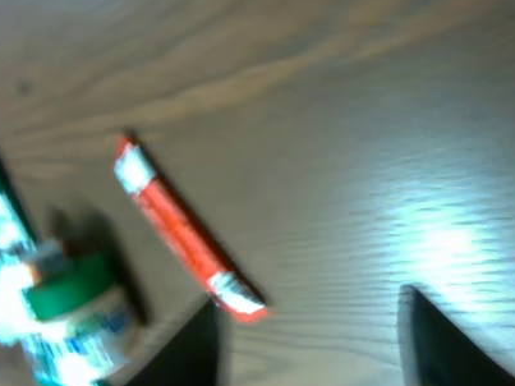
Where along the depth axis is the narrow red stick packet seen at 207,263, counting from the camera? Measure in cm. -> 28.3 centimeters.
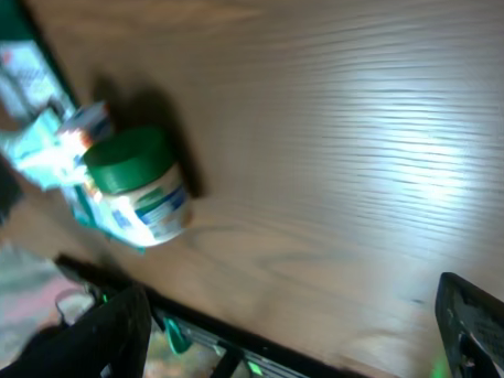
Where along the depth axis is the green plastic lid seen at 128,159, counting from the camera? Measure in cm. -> 26.0 centimeters.
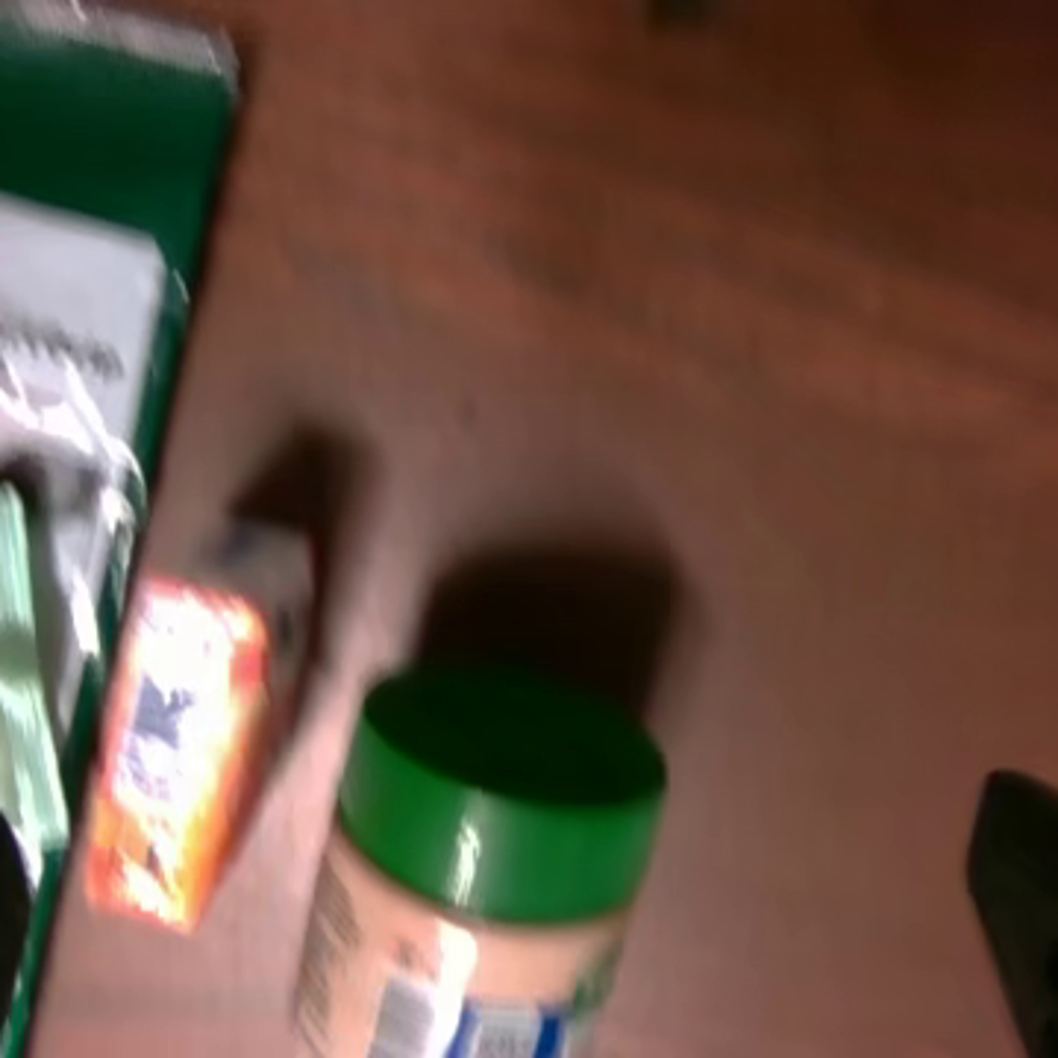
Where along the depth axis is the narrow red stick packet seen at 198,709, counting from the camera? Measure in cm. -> 18.5 centimeters.
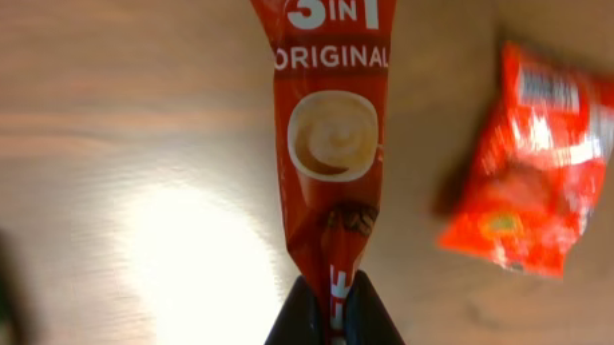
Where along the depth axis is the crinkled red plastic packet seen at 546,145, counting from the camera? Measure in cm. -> 32.3 centimeters.
